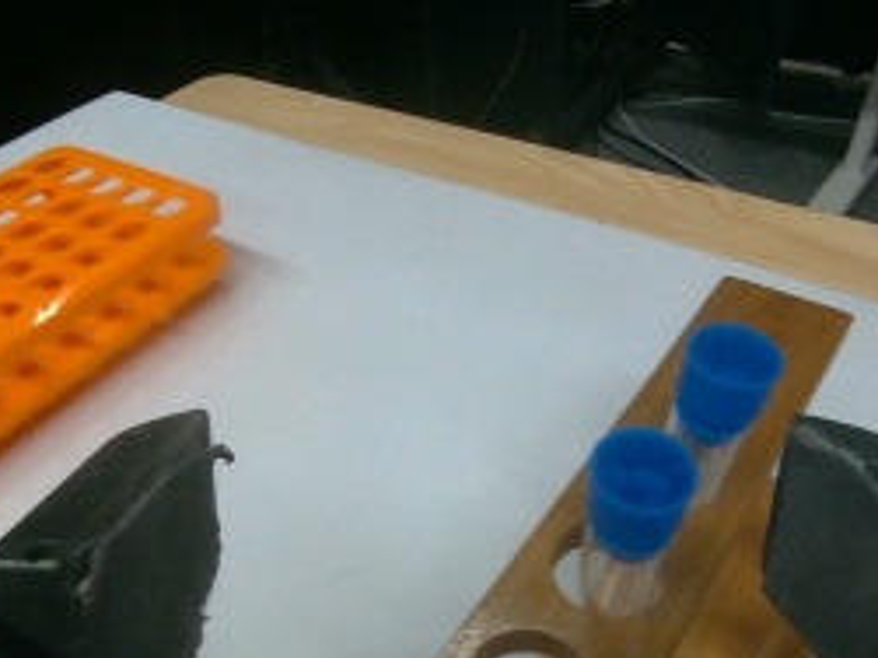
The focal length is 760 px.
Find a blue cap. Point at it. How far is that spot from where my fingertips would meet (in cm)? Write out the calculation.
Where the fingertips would meet: at (474, 463), depth ≈ 11.2 cm
Blue cap: at (645, 477), depth ≈ 11.8 cm
Forward = object depth - fingertip depth = 11.8 - 11.2 = 0.6 cm
Right of the fingertips ≈ 2.7 cm
Down from the fingertips ≈ 0.3 cm
Distance = √(forward² + right² + down²) = √(0.6² + 2.7² + 0.3²) = 2.8 cm
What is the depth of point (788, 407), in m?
0.177
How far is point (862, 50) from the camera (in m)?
1.793
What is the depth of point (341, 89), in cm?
154.2
